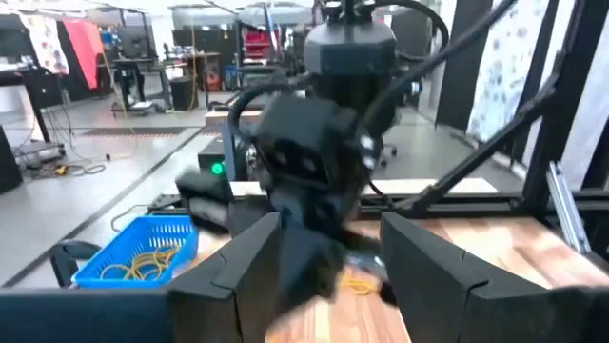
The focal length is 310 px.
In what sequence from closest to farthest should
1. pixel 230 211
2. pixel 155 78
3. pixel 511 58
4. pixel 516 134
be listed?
pixel 230 211
pixel 516 134
pixel 511 58
pixel 155 78

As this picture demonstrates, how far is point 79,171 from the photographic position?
314.8 centimetres

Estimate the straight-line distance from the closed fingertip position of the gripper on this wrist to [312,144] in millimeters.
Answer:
60

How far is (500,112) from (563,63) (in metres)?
3.093

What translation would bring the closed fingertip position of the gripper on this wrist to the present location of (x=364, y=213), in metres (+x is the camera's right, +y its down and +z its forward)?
(0.099, 0.055, 0.469)

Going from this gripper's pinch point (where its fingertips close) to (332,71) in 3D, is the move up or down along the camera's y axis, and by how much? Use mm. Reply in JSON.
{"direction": "up", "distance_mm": 86}

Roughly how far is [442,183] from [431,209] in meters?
0.055

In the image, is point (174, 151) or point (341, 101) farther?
point (174, 151)

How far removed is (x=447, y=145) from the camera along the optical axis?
347.6cm

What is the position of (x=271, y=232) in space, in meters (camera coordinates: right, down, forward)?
(-0.010, 0.016, 0.087)

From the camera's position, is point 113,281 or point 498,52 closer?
point 113,281

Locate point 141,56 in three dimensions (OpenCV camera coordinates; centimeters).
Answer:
(-253.4, -180.1, 469.2)

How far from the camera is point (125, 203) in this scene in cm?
249.4

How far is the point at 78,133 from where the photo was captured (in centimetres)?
433.0

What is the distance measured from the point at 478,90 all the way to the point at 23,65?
4846mm

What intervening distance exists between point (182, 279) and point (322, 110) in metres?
0.123

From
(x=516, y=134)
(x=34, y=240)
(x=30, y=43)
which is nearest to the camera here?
(x=516, y=134)

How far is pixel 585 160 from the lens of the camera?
2.067 metres

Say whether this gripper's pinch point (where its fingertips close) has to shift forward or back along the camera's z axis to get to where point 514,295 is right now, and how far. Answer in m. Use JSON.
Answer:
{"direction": "back", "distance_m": 0.060}

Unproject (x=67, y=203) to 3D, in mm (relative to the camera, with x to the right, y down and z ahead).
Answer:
(-1972, 240, 2514)

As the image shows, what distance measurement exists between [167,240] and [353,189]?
16.16 inches

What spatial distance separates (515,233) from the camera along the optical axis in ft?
1.741

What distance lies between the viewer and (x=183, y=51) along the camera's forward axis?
481.2cm

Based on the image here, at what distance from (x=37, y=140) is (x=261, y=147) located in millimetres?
4555

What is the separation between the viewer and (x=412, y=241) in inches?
3.19

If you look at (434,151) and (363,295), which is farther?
(434,151)

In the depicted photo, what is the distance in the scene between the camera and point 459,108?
356.4 cm
